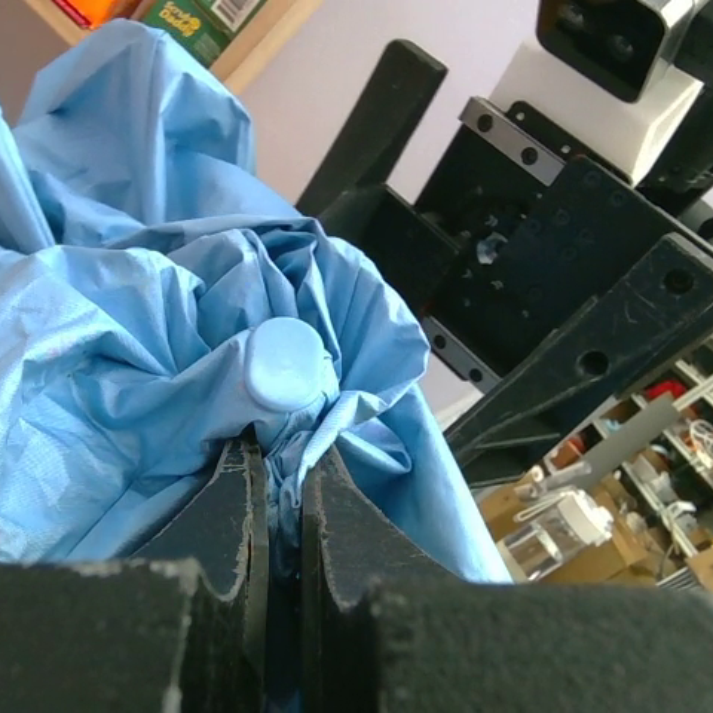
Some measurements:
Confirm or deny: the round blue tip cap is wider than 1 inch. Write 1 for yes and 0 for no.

0

